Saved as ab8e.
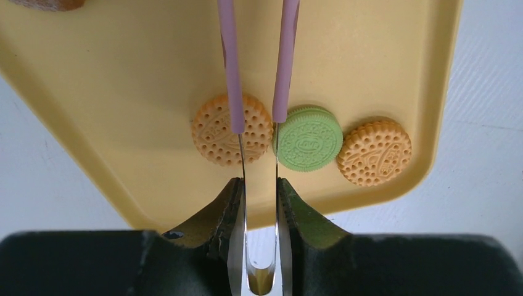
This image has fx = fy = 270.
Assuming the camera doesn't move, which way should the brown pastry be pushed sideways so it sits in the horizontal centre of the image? Left.
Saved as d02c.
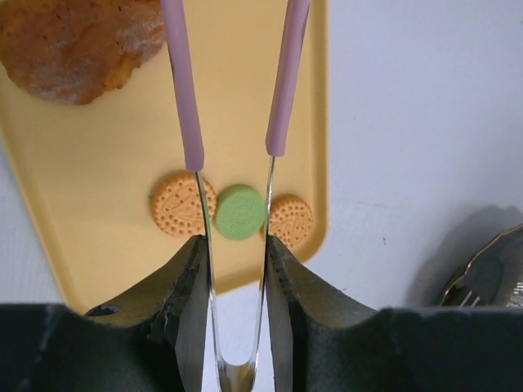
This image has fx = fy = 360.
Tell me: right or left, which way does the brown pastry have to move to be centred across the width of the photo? Right.
